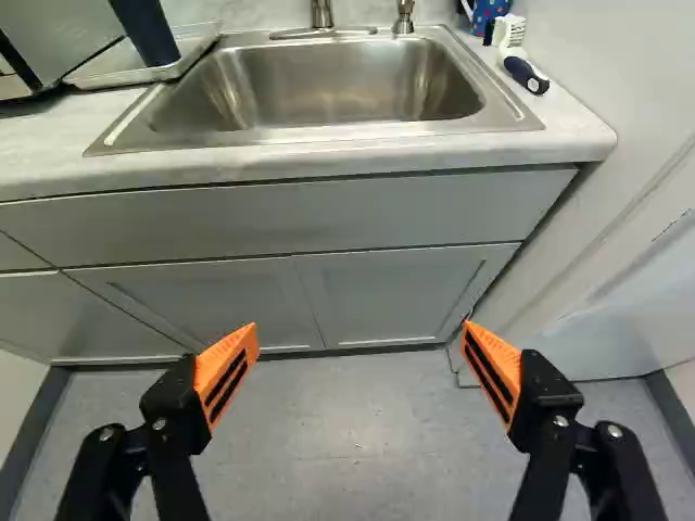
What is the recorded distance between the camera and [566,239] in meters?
0.44

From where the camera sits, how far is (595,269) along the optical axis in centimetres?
38.9

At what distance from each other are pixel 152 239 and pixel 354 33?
0.65 m

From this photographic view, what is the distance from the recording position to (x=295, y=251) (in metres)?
0.48

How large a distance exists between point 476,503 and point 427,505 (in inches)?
6.00

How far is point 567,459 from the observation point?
3.55 inches

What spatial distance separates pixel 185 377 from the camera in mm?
119

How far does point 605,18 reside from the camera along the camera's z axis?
12.77 inches

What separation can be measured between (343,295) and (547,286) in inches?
16.81

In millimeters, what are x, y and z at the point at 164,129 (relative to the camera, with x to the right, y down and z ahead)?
(-310, -229, 414)

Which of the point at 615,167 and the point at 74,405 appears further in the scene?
the point at 74,405

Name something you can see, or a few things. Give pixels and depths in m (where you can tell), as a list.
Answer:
- countertop (43,152)
- sink (338,98): 0.691 m
- cabinet doors (380,299): 0.674 m

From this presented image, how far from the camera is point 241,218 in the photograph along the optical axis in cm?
41.0

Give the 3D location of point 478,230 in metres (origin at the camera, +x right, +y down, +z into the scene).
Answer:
(0.221, -0.074, 0.472)

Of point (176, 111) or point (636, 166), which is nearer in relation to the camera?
point (636, 166)

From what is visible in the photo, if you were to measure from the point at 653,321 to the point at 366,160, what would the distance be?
0.67 m

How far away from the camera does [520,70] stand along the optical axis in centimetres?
41.5

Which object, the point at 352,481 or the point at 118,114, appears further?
the point at 352,481
